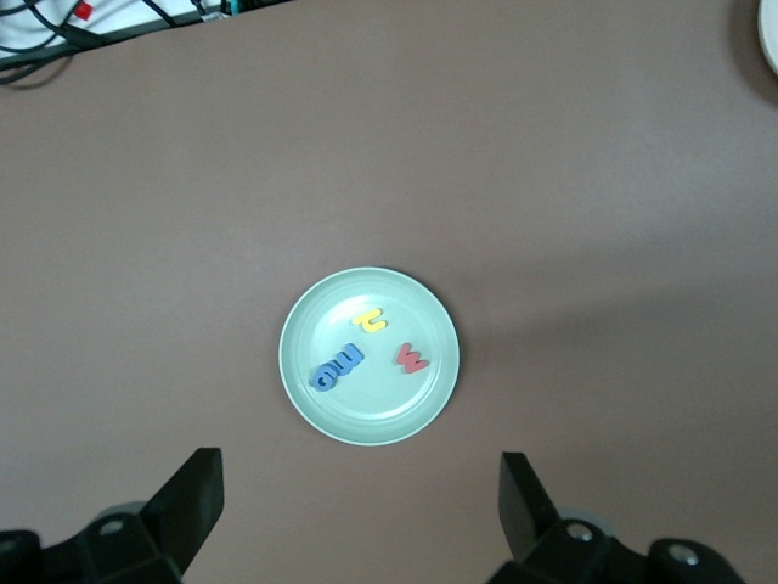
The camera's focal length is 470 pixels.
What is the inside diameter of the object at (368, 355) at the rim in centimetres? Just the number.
18.9
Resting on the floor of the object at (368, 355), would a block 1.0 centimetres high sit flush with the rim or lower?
Yes
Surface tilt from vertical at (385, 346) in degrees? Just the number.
90
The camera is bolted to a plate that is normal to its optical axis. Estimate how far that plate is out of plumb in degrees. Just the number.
86
